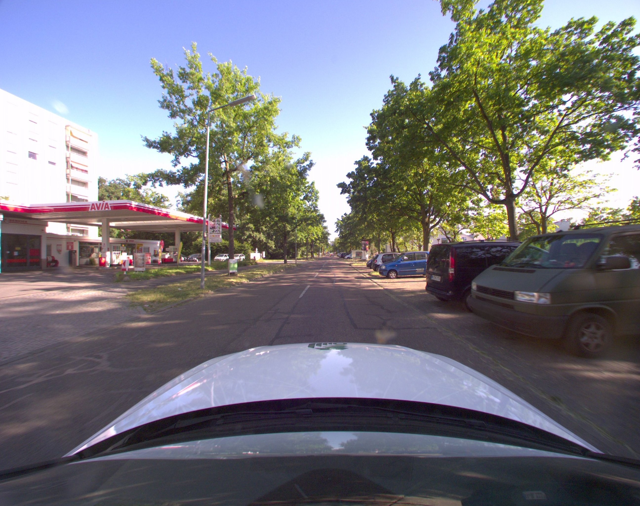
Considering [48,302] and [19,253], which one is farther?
[19,253]

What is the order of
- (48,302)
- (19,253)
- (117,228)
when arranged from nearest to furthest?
(48,302), (19,253), (117,228)

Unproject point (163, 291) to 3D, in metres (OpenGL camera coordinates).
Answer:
(-7.06, -1.72, -10.46)

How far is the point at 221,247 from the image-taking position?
44624mm

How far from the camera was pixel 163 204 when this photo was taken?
233 feet

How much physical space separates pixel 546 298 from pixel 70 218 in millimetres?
32514

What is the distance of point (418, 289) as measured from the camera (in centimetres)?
970

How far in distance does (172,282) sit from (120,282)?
2.69m

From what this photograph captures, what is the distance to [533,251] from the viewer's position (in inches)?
172

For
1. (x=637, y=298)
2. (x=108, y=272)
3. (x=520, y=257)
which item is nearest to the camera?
(x=637, y=298)

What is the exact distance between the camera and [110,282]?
546 inches

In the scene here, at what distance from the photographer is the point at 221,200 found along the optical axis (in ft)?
58.0

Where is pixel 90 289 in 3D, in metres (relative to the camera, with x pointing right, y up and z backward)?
(-10.72, -1.73, -10.94)

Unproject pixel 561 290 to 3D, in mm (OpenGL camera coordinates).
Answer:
(3459, -567, -3492)

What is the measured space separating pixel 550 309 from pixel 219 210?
20.4 meters

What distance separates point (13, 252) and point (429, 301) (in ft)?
104

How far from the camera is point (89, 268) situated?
78.9 ft

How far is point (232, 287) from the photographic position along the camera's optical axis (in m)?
12.5

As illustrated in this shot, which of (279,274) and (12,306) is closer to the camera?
(12,306)

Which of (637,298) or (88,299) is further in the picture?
(88,299)

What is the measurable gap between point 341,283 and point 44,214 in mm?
23948

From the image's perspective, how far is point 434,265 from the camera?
22.5 feet

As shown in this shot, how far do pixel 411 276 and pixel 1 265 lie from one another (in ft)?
96.3
